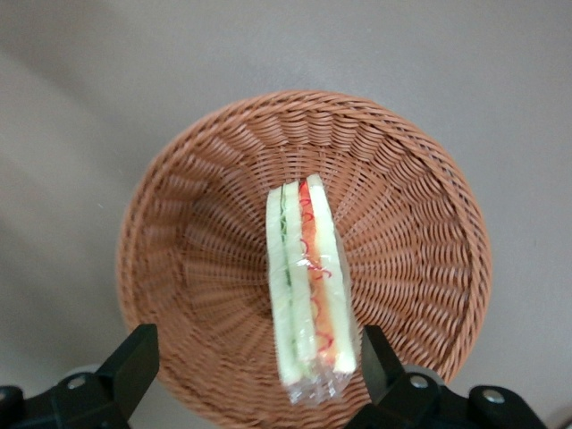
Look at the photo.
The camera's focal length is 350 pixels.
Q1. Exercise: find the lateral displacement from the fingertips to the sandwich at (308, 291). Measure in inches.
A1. right: 1.0 in

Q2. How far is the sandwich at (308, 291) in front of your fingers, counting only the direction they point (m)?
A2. 0.057 m

